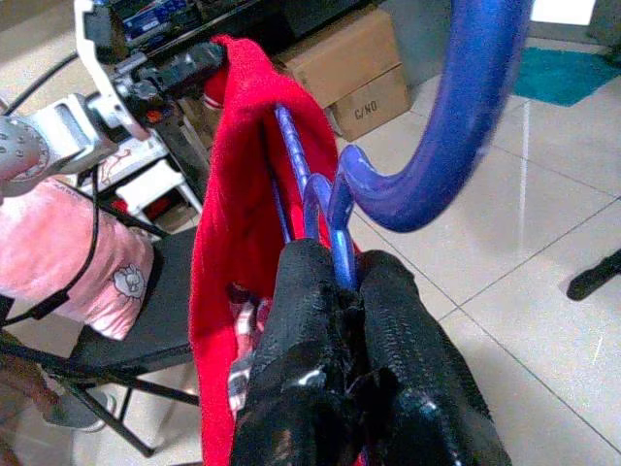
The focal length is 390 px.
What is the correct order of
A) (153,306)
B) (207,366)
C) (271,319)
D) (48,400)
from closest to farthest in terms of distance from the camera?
1. (271,319)
2. (207,366)
3. (153,306)
4. (48,400)

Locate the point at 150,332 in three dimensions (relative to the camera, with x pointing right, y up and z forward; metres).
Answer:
(-0.330, -0.210, 0.809)

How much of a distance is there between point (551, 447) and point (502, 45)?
899 millimetres

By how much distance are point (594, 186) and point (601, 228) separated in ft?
0.482

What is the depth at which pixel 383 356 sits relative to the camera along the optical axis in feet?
0.198

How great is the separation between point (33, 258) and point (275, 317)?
830mm

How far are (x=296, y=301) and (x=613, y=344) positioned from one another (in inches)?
38.48

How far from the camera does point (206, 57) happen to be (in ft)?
1.117

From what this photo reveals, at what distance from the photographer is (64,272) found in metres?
0.751

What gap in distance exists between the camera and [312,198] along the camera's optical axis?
0.353 ft

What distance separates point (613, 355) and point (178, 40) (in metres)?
1.404

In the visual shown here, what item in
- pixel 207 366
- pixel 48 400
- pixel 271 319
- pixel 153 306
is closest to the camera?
pixel 271 319

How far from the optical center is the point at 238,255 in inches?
8.32

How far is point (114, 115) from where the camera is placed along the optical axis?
1.123 ft

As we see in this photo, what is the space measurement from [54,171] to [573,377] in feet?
3.076

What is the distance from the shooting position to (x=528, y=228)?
103.7 centimetres

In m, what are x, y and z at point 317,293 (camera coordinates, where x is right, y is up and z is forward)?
(0.001, -0.011, 0.069)

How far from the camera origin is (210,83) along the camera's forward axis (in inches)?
13.93

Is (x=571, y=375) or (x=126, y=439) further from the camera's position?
(x=126, y=439)

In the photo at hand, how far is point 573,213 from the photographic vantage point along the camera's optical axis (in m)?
1.014

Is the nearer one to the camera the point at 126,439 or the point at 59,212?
the point at 59,212

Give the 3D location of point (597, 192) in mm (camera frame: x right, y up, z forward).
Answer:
(757, 102, 1028)

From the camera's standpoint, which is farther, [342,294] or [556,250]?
[556,250]
